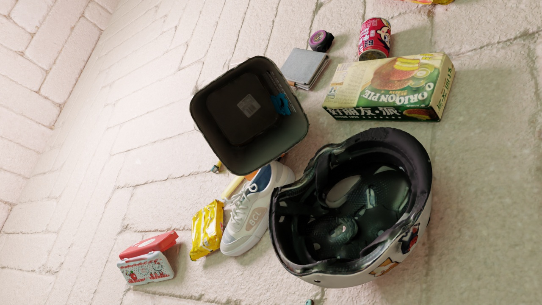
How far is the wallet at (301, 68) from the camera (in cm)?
100.0
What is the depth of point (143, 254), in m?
1.002
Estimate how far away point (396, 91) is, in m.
0.740
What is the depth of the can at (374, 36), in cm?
84.7
